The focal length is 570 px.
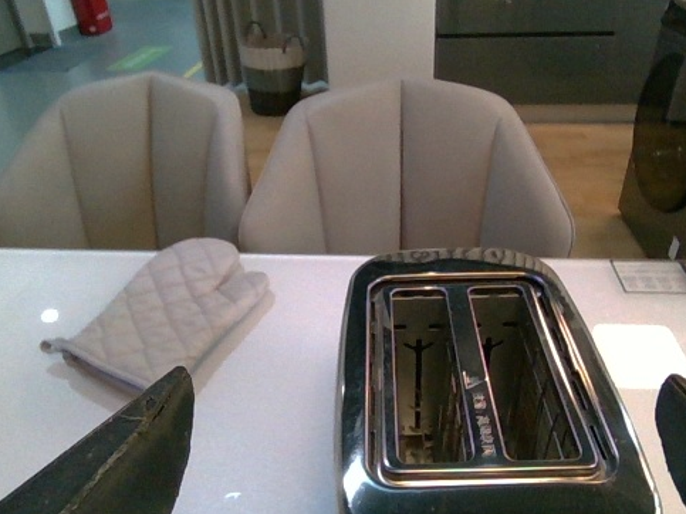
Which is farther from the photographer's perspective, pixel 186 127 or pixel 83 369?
pixel 186 127

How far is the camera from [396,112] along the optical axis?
2.962 feet

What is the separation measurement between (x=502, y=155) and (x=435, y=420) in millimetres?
533

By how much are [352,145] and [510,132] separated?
24.4cm

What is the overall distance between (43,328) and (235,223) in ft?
1.033

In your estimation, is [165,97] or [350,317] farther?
[165,97]

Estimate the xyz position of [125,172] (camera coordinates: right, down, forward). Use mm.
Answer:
(-369, -144, 987)

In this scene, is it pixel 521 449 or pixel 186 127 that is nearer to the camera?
pixel 521 449

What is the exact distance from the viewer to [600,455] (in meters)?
0.261

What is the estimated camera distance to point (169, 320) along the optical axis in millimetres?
621

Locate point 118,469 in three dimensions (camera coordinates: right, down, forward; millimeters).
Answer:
(-30, 28, 76)

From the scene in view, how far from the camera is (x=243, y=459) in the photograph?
19.57 inches

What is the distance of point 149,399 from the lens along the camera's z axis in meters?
0.088

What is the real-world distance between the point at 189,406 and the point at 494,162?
0.828 metres

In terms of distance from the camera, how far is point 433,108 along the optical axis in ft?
2.904

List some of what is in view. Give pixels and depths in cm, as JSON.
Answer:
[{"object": "card", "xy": [672, 277], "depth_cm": 69.0}]

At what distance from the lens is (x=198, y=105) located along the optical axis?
93.1 centimetres

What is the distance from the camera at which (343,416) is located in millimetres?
293
